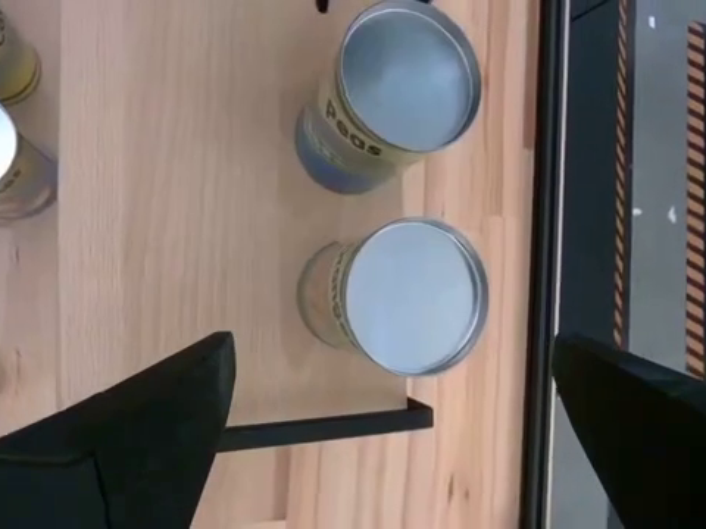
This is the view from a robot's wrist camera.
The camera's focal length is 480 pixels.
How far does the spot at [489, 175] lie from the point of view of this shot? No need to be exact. 50 cm
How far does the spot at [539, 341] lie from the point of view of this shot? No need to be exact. 49 cm
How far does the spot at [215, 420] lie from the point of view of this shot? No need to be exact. 9 cm
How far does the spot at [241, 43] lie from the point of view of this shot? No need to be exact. 28 cm
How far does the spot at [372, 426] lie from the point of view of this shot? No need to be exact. 26 cm
